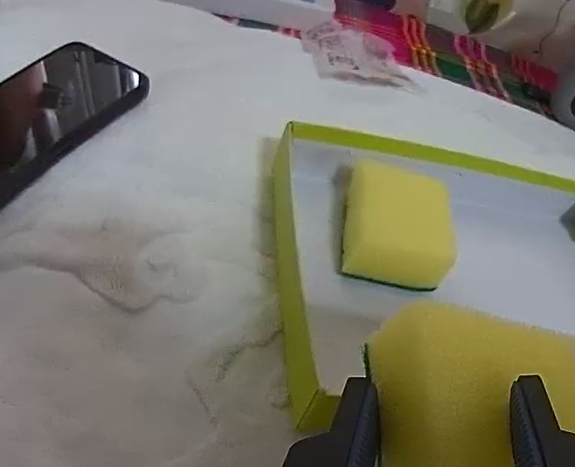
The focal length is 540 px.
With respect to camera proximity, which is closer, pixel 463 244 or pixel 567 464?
pixel 567 464

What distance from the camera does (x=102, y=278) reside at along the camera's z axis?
0.222m

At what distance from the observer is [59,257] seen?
0.224 m

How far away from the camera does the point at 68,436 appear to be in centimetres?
17.4

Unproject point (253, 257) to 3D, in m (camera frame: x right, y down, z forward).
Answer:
(-0.016, 0.011, 0.251)

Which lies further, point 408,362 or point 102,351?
point 102,351

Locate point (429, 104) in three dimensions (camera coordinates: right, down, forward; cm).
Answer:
(10.4, -9.8, 38.8)

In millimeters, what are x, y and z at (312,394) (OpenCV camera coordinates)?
(7, 53, 173)

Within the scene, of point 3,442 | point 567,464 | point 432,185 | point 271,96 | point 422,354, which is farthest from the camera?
point 271,96

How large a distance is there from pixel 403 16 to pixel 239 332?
1.463 ft

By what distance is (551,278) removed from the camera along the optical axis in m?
0.285

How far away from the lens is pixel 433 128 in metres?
0.365

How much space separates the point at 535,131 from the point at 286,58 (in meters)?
0.224

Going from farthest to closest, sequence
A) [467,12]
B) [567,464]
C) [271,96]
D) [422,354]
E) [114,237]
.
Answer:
1. [467,12]
2. [271,96]
3. [114,237]
4. [422,354]
5. [567,464]

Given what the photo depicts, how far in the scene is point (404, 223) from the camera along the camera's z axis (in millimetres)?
242

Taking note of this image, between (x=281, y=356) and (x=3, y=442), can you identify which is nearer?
(x=3, y=442)

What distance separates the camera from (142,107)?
296mm

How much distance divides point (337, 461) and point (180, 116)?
0.250 metres

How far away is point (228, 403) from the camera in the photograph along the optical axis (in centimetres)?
19.9

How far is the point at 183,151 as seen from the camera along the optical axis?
28.5 centimetres

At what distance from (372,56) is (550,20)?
271 millimetres

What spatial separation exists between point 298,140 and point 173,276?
0.095m

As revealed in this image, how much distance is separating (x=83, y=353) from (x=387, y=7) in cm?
48.1
